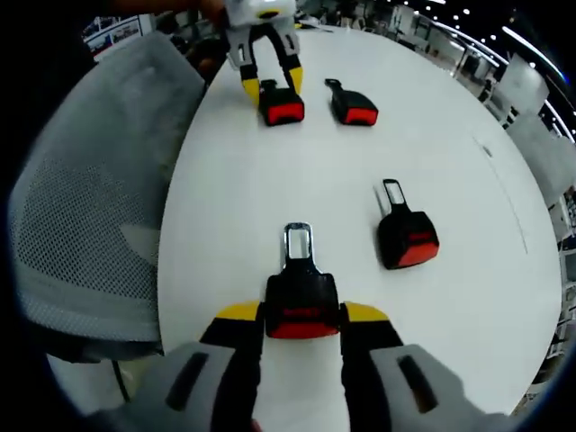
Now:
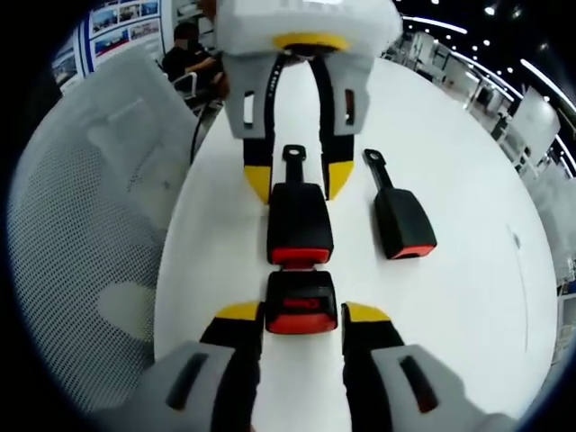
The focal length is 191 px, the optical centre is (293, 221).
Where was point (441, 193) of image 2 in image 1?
[392, 101]
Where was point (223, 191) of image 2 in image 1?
[227, 106]
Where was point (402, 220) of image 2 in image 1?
[348, 98]
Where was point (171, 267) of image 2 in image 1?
[190, 147]
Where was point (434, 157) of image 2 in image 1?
[388, 84]
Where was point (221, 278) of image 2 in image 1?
[227, 142]
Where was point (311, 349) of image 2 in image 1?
[293, 170]
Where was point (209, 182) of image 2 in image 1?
[216, 105]
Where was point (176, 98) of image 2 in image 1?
[186, 63]
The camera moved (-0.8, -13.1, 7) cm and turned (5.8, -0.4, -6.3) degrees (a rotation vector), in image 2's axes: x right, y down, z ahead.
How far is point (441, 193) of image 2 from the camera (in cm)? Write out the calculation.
In image 1: (392, 101)
Lens distortion: too large to triangulate
Estimated depth ≈ 21.5 cm
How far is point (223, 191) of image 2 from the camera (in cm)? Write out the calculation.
In image 1: (227, 106)
Lens distortion: too large to triangulate
Estimated depth ≈ 19.4 cm
